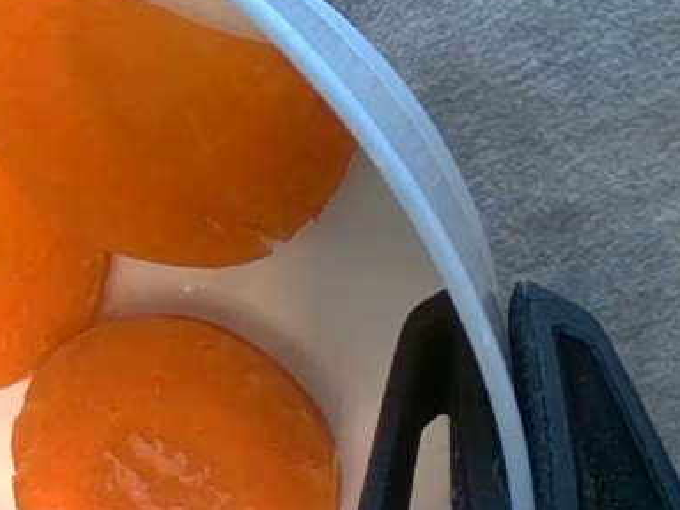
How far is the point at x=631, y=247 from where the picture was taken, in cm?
77.9 cm.
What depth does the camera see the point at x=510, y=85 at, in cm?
75.8 cm.
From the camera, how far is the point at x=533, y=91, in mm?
756 mm.
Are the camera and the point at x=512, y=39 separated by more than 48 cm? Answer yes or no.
Yes.
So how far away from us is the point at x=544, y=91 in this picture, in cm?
75.5 cm.
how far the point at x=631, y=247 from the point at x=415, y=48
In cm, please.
20.0 cm.
